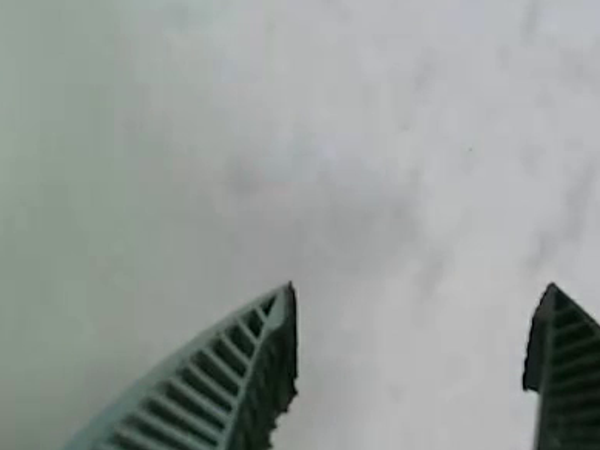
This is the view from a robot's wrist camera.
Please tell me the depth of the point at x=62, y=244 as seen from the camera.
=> Approx. 18.4 centimeters
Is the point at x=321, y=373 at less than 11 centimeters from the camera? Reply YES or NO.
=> NO
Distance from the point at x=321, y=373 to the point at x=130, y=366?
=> Approx. 4.7 centimeters
